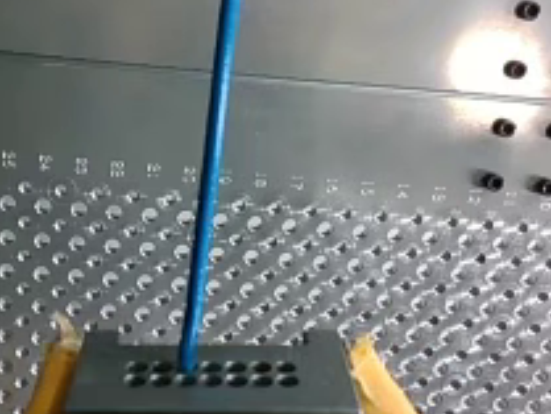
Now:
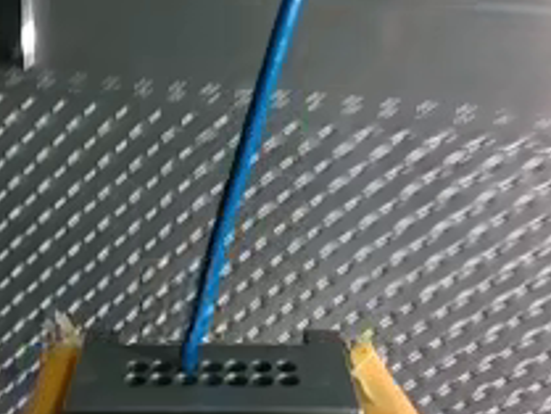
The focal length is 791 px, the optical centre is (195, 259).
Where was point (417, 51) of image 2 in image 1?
[137, 112]
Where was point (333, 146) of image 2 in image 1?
[64, 203]
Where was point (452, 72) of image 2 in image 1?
[171, 132]
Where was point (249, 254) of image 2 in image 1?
out of view
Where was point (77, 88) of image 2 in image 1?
out of view
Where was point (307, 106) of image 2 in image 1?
[35, 165]
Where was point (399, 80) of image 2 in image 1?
[122, 139]
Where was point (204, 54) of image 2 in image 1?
out of view
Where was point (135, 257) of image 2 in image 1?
out of view
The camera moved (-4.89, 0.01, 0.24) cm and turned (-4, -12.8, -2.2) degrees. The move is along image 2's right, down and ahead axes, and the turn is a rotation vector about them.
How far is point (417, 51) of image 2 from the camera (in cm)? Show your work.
Match in image 1: (137, 112)
Lens distortion: small
Without the rotation = (137, 112) rotated by (4, 12.8, 2.2) degrees = (322, 53)
Shift in x = 322 − 417 = -95 px
Pixels from centre = 322 − 195 = 127 px
Depth = (focal length × move right − pixels from centre × move ahead) ÷ shift = (791 × (-4.89) − 127 × 0.24) ÷ (-95) = (-3867.99 − 30.48) ÷ (-95) = -3898.47 ÷ (-95) = 41.0 cm
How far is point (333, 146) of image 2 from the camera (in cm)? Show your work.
Match in image 1: (64, 203)
Lens distortion: small
Without the rotation = (64, 203) rotated by (4, 12.8, 2.2) degrees = (245, 146)
Shift in x = 245 − 333 = -88 px
Pixels from centre = 245 − 195 = 50 px
Depth = (focal length × move right − pixels from centre × move ahead) ÷ shift = (791 × (-4.89) − 50 × 0.24) ÷ (-88) = (-3867.99 − 12) ÷ (-88) = -3879.99 ÷ (-88) = 44.1 cm
